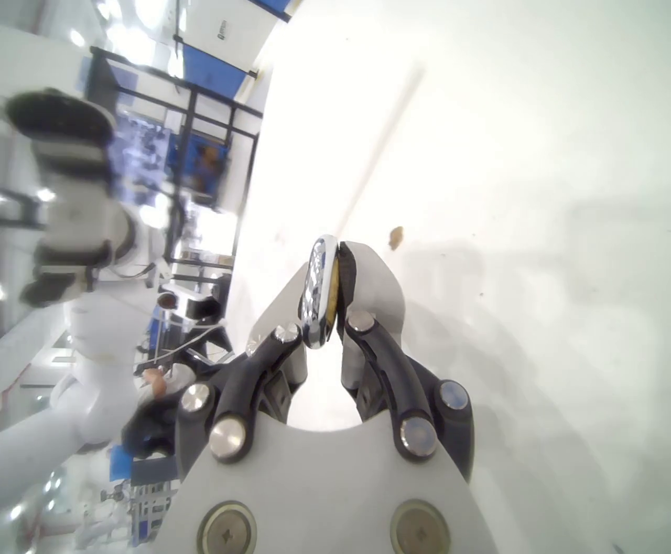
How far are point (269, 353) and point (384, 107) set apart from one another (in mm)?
183

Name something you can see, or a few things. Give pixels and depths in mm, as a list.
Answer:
- shackle (316, 294): 92 mm

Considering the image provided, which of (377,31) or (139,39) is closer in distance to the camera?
(377,31)

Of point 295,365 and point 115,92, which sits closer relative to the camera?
point 295,365

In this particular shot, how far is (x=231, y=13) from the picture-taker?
2.260 meters

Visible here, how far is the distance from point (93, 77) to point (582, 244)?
135.9 cm

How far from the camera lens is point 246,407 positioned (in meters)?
0.064

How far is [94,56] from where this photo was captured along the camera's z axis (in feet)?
2.624

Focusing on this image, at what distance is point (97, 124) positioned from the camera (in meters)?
0.154

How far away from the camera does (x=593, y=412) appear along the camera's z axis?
0.229ft

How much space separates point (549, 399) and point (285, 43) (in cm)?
57.4

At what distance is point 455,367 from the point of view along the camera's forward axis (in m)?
0.111

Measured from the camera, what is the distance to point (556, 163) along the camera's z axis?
88 mm

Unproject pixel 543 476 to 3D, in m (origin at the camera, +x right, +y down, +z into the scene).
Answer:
(0.074, 0.072, 0.077)

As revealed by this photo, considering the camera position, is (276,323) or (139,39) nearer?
(276,323)

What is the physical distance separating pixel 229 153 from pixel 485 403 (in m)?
3.822

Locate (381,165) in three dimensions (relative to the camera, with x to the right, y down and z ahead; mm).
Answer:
(37, -69, 173)

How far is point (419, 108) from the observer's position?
15.0 cm
